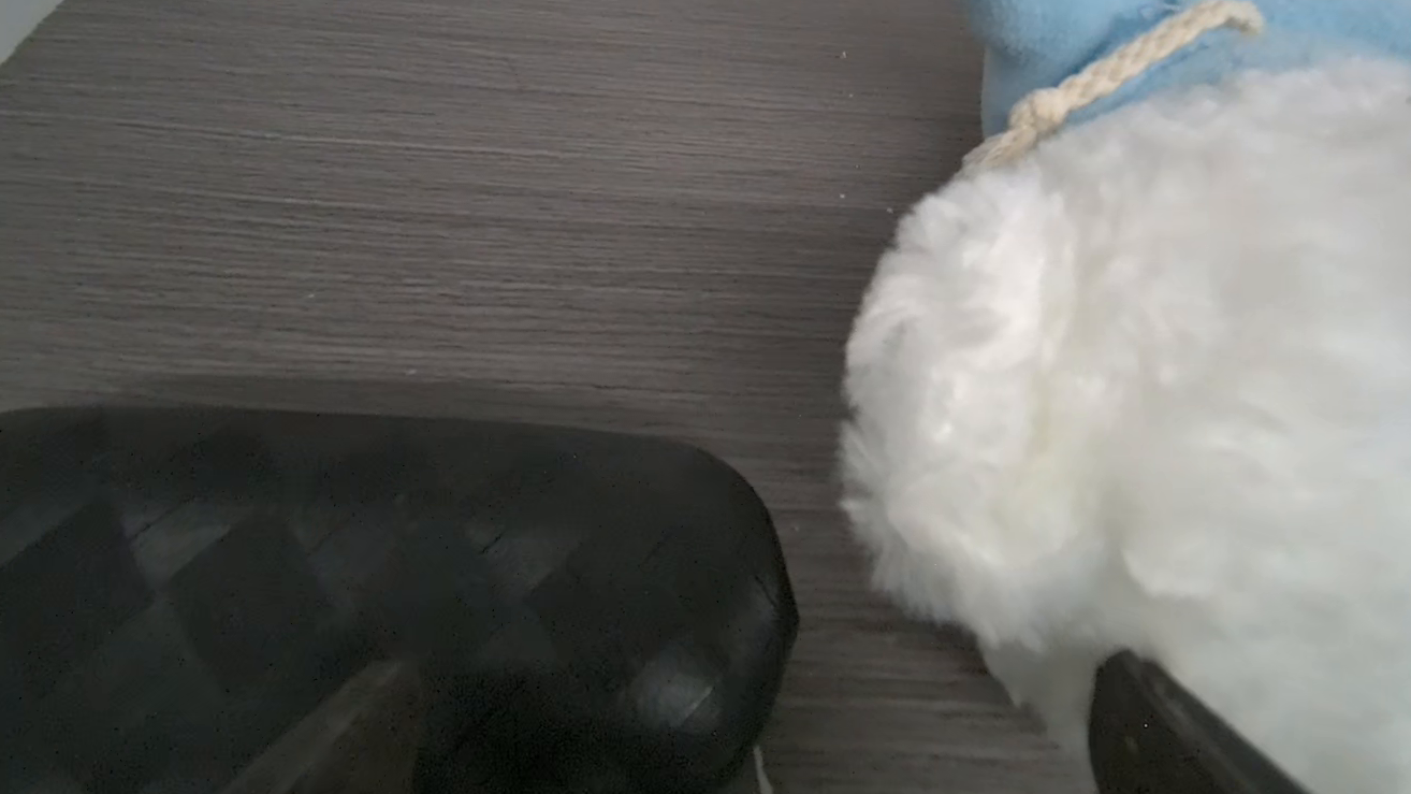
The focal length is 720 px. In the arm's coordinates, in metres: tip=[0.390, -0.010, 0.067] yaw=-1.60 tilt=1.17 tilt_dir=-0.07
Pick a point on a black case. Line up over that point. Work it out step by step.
Black case: pixel (279, 606)
Spot straight below the gripper: (733, 747)
Gap right in the picture ≈ -0.071 m
Gap up in the picture ≈ 0.015 m
Picture right, in the arm's axes = (cos(yaw), sin(yaw)) = (cos(-1.60), sin(-1.60)) = (-0.029, -1.000)
Picture up, in the arm's axes = (-sin(yaw), cos(yaw)) = (1.000, -0.029)
Move = gap right * picture right + gap up * picture up = -0.071 * (-0.029, -1.000) + 0.015 * (1.000, -0.029) = (0.017, 0.071) m
Goal = tip + move = (0.390, -0.010) + (0.017, 0.071) = (0.407, 0.061) m
Distance to move = sqrt(0.017^2 + 0.071^2) = 0.073 m
Already lined up (within 0.02 m)? 0.073 >= 0.02, so no
